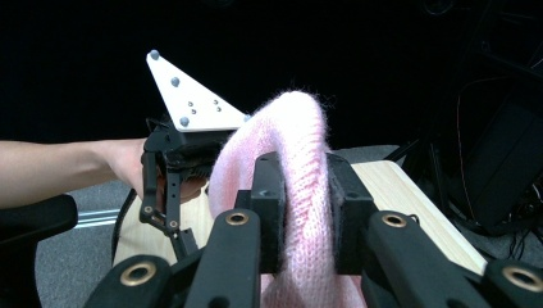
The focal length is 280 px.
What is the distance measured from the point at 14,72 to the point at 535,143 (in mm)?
1985

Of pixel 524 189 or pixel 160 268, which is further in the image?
pixel 524 189

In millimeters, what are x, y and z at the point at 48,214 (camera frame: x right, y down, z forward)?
(-364, 100, 451)

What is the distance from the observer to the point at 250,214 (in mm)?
71

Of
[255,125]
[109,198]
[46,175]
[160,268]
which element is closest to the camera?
[160,268]

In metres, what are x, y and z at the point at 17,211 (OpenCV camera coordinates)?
(-0.409, 0.092, 0.446)

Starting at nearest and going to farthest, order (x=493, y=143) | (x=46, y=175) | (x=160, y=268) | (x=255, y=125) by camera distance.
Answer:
1. (x=160, y=268)
2. (x=255, y=125)
3. (x=46, y=175)
4. (x=493, y=143)

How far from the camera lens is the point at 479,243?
4.510ft

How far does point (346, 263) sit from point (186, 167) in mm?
194

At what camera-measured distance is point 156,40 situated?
101.4 cm

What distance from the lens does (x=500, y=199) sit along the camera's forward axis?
1.254 meters

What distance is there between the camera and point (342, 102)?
53.76 inches

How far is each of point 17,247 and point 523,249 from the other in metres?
1.902

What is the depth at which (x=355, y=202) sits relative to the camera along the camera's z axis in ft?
0.243

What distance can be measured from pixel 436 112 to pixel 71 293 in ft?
5.734

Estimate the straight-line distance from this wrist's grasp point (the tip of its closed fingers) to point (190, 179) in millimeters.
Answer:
179

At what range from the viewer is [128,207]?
1.623ft

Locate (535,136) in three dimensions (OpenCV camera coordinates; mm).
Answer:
(1048, -68, 1095)

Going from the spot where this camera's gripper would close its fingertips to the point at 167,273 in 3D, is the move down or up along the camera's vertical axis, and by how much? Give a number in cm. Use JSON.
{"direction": "down", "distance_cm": 1.8}

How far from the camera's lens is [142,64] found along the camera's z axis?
105.6 centimetres

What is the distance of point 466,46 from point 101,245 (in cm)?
176.8

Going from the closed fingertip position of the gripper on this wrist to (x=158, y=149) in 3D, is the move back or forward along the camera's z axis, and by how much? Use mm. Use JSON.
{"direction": "forward", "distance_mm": 123}

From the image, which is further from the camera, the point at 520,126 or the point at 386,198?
the point at 520,126

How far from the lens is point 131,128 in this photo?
3.976 feet

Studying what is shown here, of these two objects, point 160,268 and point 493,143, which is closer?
point 160,268

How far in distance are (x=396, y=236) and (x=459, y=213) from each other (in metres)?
1.723

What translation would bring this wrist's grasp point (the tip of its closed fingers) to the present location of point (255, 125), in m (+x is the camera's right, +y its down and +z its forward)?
(-0.015, -0.018, 0.004)
